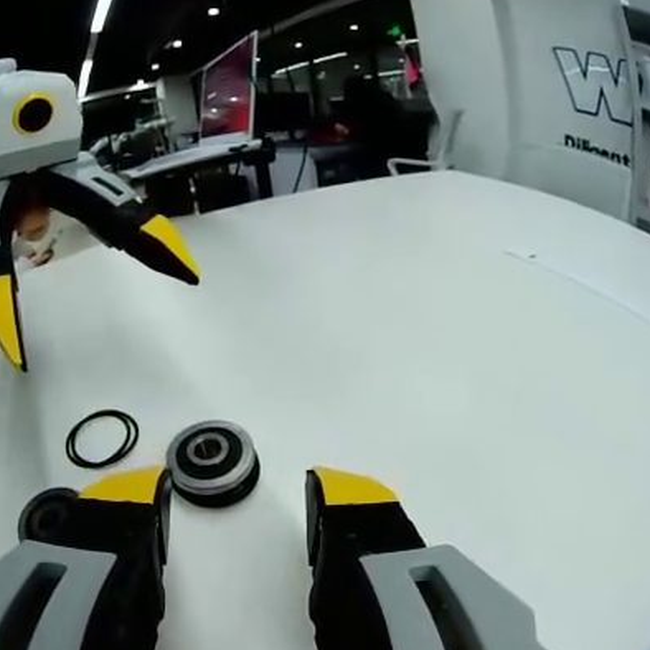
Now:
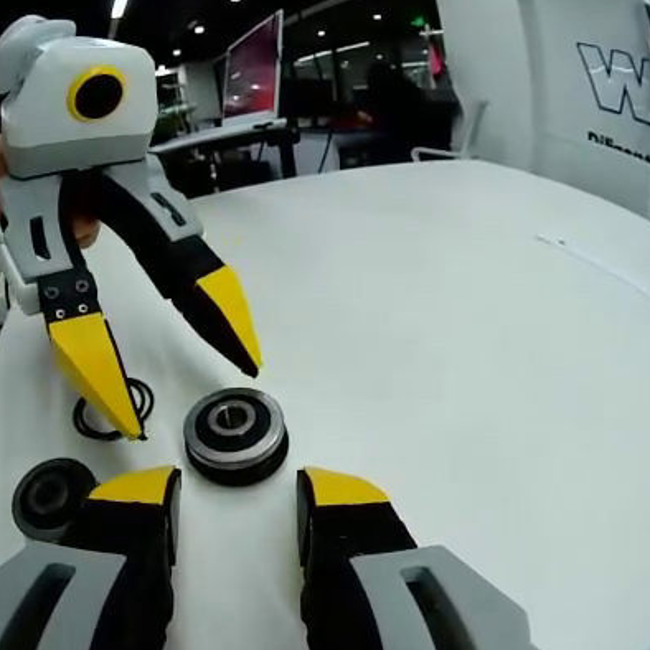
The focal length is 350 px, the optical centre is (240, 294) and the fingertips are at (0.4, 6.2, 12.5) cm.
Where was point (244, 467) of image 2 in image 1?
[220, 492]
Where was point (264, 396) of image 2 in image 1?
[236, 427]
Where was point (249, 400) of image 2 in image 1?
[223, 432]
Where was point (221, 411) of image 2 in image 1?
[198, 444]
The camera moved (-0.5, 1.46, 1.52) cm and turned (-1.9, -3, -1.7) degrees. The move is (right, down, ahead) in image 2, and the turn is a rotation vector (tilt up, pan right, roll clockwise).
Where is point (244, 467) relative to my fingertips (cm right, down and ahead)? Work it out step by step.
In image 1: (220, 492)
Lens distortion: too large to triangulate
Depth ≈ 12.1 cm
Right of the camera ≈ 0.2 cm
Down from the camera ≈ 6.5 cm
From the fingertips = (right, down, depth) - fingertips = (0.2, 6.5, 12.1) - (0.4, 6.2, 12.5) = (-0.2, 0.3, -0.4) cm
Is that point where the fingertips would close? yes
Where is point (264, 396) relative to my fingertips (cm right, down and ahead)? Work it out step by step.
In image 1: (236, 427)
Lens distortion: too large to triangulate
Depth ≈ 14.7 cm
Right of the camera = (x - centre x) × depth / focal length = (264 - 240) × 14.7 / 350 = 1.0 cm
Down from the camera = (y - centre y) × depth / focal length = (396 - 294) × 14.7 / 350 = 4.3 cm
From the fingertips = (right, down, depth) - fingertips = (1.0, 4.3, 14.7) - (0.4, 6.2, 12.5) = (0.6, -1.9, 2.2) cm
Is that point where the fingertips would close? no
